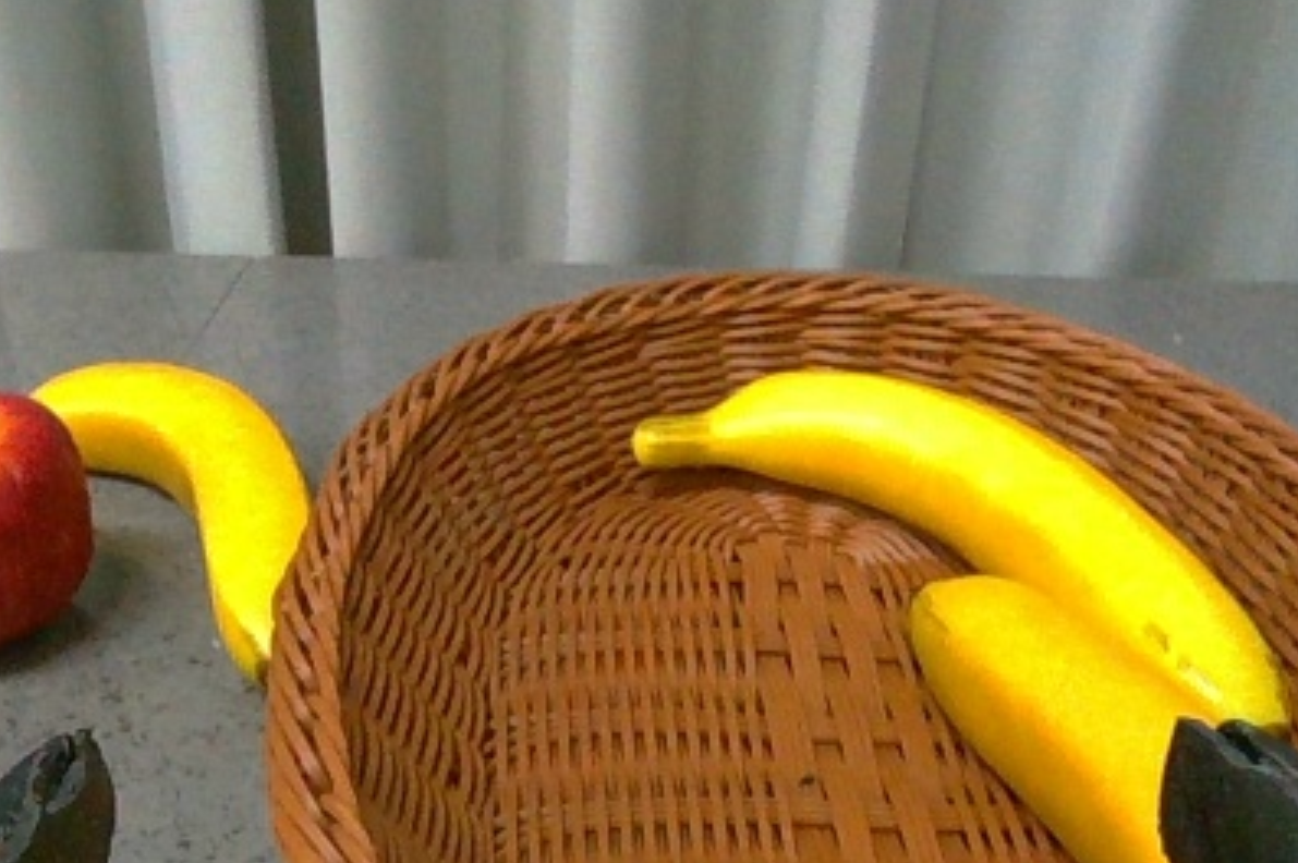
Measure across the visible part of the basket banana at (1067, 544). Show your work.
Actual size ≈ 15.7 cm
Opposite edges: (728, 397), (1253, 625)
Apparent size = √((1253 - 728)² + (625 - 397)²) = 572 px
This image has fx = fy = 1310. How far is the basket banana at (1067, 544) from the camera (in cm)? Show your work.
Distance = focal length · actual size / apparent size = 1310 · 15.7 / 572 = 36.0 cm
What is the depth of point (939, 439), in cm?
37.3
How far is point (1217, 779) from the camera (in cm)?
9.5
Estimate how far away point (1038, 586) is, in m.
0.34
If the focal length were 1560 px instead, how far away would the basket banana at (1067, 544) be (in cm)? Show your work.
Distance = focal length · actual size / apparent size = 1560 · 15.7 / 572 = 42.8 cm
